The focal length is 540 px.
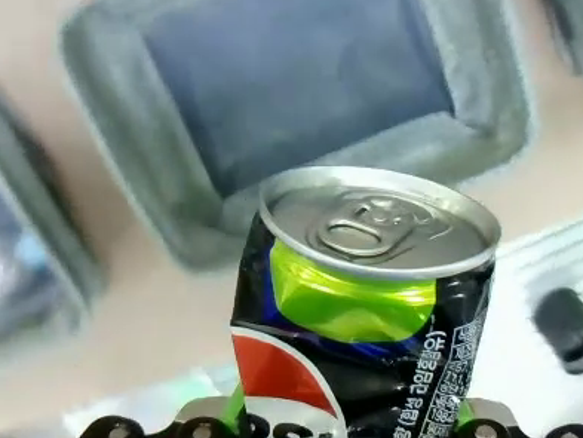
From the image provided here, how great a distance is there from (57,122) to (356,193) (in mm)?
362

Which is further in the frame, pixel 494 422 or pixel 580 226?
pixel 580 226

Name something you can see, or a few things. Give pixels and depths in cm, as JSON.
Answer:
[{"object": "crushed dark patterned can", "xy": [355, 342], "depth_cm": 9.6}]

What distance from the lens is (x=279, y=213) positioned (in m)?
0.114

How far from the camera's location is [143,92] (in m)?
0.395

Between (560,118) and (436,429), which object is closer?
(436,429)

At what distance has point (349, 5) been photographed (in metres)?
0.382

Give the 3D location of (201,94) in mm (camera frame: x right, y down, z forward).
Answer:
(-70, -96, 404)

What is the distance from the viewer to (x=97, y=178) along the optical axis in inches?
17.05

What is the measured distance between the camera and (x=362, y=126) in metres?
0.425

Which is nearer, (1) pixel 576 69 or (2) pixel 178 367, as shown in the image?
(1) pixel 576 69

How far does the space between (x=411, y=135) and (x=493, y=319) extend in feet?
1.292

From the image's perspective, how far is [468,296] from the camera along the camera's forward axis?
0.096 meters

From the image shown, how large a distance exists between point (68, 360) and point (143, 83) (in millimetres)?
298

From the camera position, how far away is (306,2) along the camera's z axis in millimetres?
380

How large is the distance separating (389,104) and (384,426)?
0.348 metres

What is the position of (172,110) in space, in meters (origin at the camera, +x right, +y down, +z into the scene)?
(-0.092, -0.084, 0.406)

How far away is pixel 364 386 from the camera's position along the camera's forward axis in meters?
0.099
